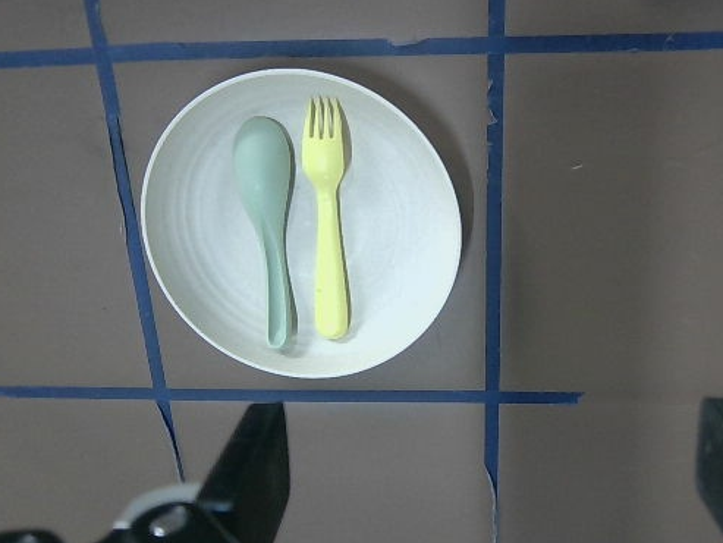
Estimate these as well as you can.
the plate located at [402, 228] width across - 196mm
range the fork located at [323, 134] to the plate located at [402, 228] - 78mm
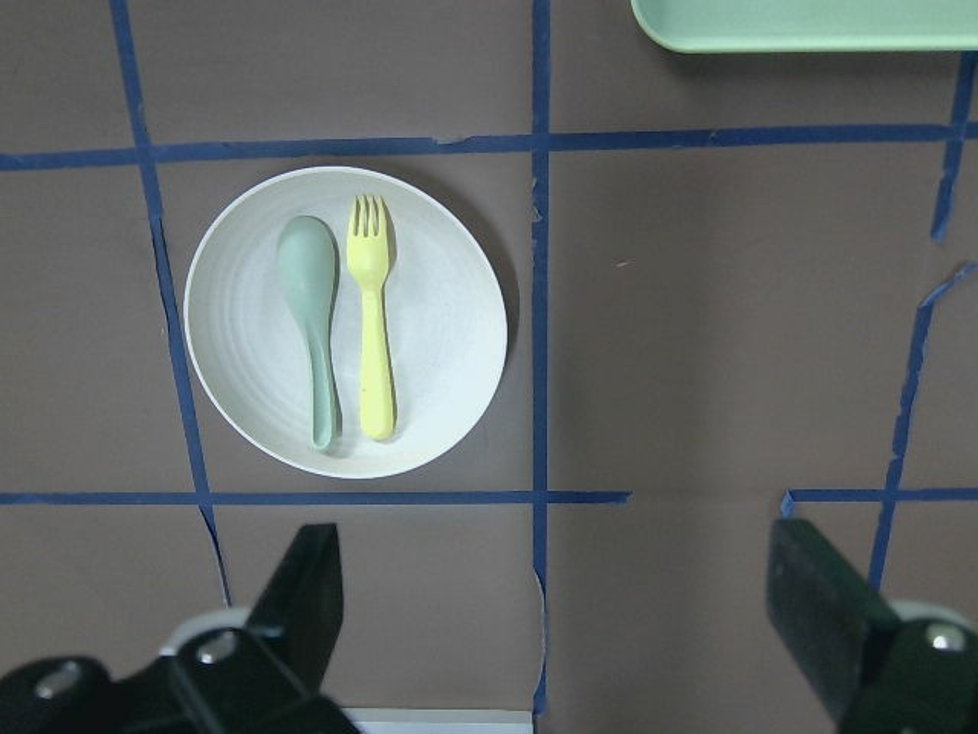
range the fork located at [369, 248] to the plate located at [446, 312] - 64mm
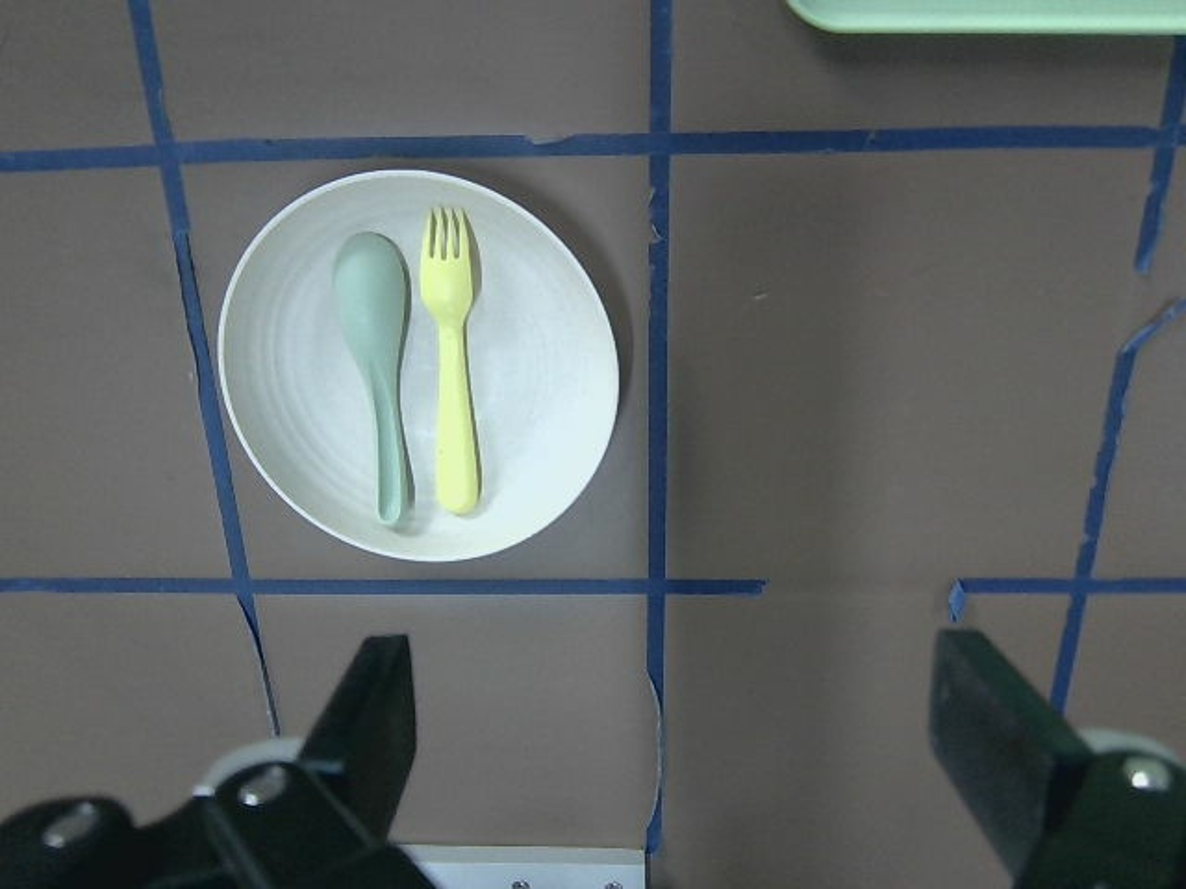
range the plate located at [542, 338] to the fork located at [447, 273] - 58mm
